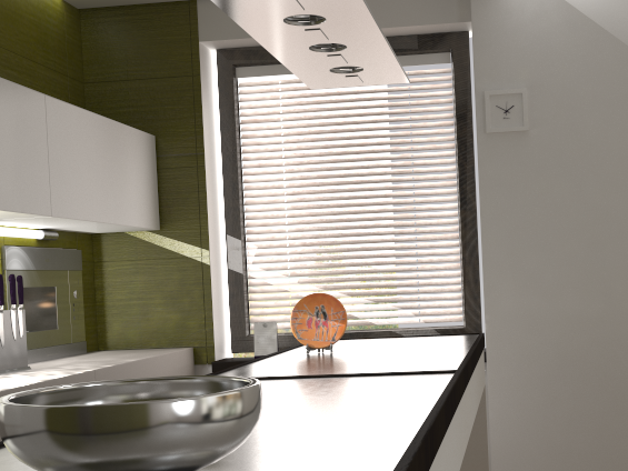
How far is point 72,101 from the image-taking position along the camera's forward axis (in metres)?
4.62

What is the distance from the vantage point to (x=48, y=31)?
14.6 ft

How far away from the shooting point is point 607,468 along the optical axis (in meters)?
4.09

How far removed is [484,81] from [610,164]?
65cm

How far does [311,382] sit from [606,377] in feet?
7.47

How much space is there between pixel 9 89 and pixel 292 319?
1200 millimetres

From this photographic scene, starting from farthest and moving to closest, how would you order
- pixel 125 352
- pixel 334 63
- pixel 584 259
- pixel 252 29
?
pixel 125 352 → pixel 584 259 → pixel 334 63 → pixel 252 29

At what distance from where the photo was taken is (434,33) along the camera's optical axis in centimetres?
458

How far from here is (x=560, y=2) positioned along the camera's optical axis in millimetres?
4206

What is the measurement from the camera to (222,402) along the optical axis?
1.13 m

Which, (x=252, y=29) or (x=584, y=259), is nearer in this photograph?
(x=252, y=29)

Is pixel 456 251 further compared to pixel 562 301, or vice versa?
pixel 456 251

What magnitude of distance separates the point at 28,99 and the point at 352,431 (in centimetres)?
240

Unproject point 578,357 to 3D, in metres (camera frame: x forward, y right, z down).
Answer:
(4.13, 1.14, 0.52)

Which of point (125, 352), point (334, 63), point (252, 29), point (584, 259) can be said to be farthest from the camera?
point (125, 352)

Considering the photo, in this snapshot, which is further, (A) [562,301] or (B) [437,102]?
(B) [437,102]

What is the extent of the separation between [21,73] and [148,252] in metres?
0.97

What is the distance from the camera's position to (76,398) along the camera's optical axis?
4.38ft

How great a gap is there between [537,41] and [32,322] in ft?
7.88

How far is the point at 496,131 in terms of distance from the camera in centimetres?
422

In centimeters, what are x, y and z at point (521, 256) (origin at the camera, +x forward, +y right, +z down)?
(420, 90, 9)

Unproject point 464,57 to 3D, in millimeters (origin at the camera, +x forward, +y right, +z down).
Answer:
(4548, 691, -819)

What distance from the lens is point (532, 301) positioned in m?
4.18
